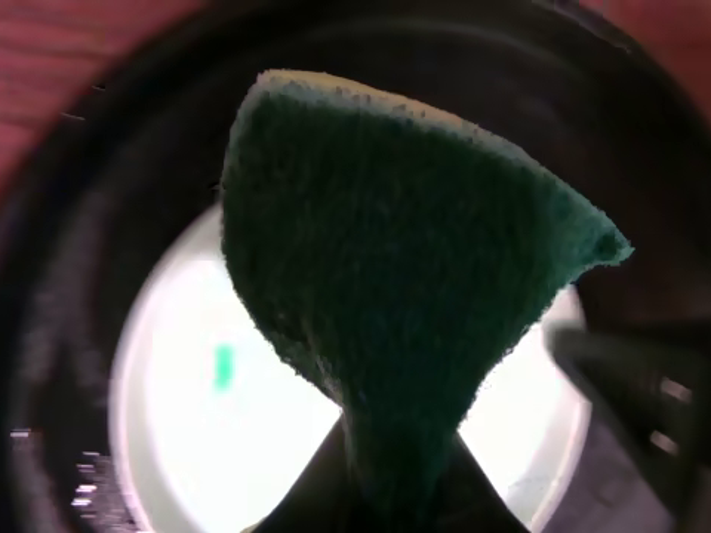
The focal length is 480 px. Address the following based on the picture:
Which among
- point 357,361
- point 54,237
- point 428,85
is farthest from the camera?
point 428,85

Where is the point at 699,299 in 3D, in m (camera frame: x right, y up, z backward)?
(0.184, -0.018, -0.242)

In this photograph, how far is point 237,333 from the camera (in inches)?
7.51

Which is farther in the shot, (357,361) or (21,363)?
(21,363)

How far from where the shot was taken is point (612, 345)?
0.580 feet

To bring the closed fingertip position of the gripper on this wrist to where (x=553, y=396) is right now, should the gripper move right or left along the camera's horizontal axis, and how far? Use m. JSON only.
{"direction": "right", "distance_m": 0.086}

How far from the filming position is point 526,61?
21.3cm

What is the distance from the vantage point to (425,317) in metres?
0.072

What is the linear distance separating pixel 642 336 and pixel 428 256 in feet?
0.453

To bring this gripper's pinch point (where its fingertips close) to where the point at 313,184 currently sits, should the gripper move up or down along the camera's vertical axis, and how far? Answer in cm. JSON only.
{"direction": "up", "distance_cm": 4.6}

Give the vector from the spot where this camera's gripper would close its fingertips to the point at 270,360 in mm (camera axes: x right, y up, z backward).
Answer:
(-40, -3, -98)

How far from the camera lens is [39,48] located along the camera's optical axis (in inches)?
6.96

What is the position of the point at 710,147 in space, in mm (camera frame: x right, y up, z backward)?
(183, 62, -233)

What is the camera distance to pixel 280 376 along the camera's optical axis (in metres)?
0.194

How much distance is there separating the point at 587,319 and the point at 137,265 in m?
0.201

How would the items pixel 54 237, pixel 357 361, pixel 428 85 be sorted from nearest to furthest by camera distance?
pixel 357 361, pixel 54 237, pixel 428 85

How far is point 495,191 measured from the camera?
0.232ft

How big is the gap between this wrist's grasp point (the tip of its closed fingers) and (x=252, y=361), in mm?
108

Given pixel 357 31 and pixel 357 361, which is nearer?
pixel 357 361

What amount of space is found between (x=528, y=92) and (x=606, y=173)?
0.190ft

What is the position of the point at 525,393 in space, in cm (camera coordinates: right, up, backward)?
(7.8, -5.8, -21.6)

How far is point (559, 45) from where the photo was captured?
21.2 centimetres

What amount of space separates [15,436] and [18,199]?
8.2 centimetres

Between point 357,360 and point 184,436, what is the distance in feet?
0.465

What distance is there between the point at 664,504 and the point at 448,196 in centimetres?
14.6

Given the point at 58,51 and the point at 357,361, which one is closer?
the point at 357,361

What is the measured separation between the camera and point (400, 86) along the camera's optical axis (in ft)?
0.673
